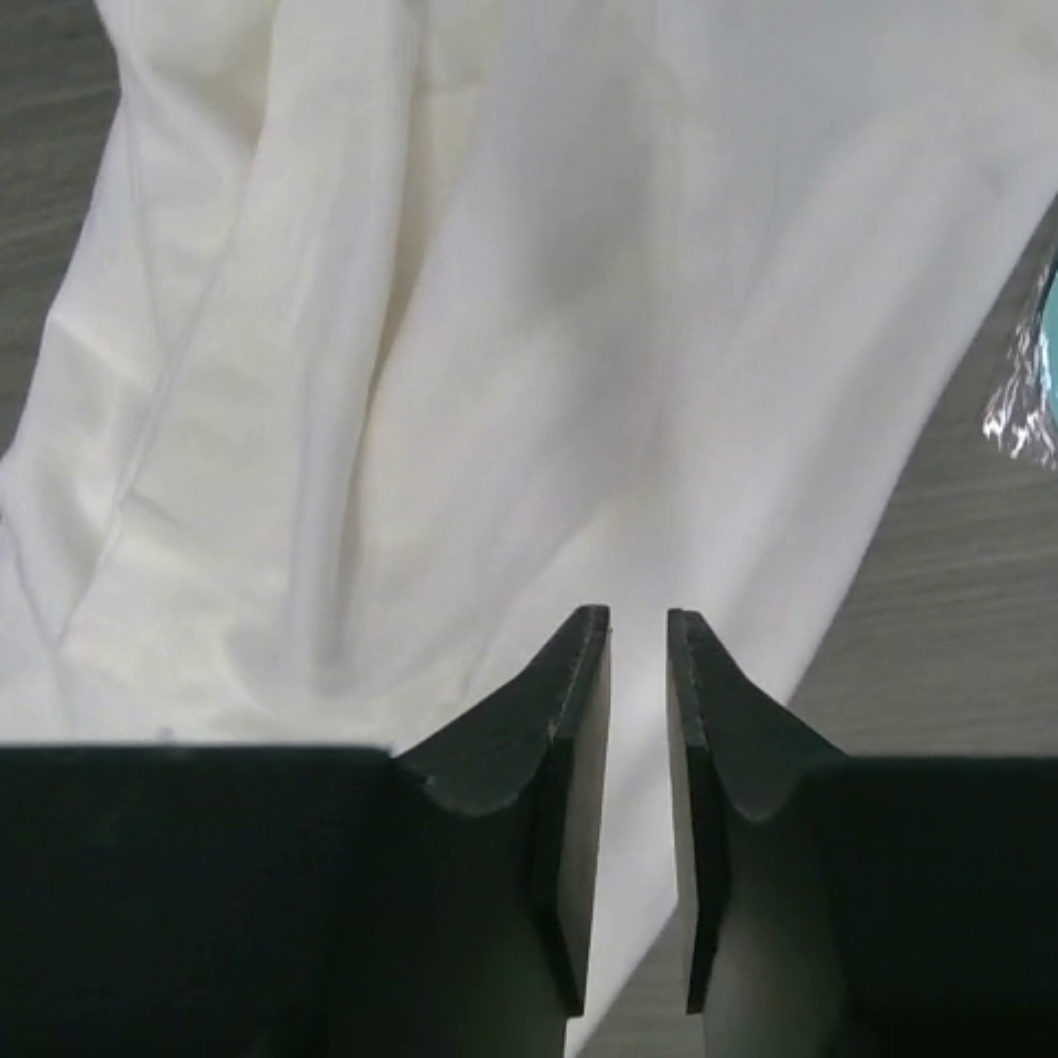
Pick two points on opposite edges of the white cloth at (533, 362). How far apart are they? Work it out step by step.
Physical size ≈ 19.7 cm
Edges: (109, 148), (872, 534)
Size in pixels = √((872 − 109)² + (534 − 148)²) = 855 px
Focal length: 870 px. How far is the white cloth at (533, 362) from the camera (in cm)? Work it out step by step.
Distance = focal length × physical size / size in pixels = 870 × 19.7 / 855 = 20.0 cm
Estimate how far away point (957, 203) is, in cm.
18.4
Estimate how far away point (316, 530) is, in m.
0.212
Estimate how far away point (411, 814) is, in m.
0.042
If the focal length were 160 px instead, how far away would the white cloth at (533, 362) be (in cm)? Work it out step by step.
Distance = focal length × physical size / size in pixels = 160 × 19.7 / 855 = 3.7 cm
